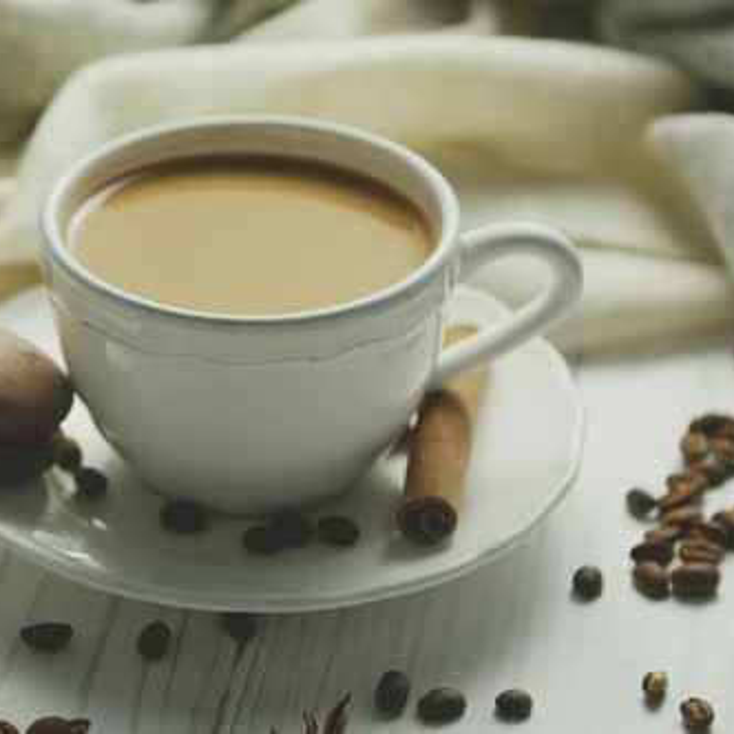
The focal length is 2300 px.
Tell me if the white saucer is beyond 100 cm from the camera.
no
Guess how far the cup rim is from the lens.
48.9 cm
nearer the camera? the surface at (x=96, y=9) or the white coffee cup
the white coffee cup
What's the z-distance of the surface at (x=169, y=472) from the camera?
52.8 cm
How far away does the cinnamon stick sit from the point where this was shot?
53.8 cm
